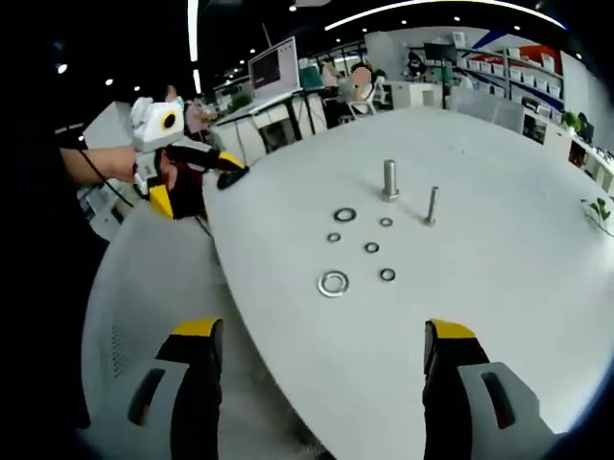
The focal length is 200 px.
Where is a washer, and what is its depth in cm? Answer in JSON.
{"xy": [331, 275], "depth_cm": 23.5}
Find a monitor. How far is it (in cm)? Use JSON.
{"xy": [273, 69], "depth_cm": 64.7}
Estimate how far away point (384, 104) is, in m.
2.740
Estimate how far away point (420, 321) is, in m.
0.166
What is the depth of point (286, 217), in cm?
34.3
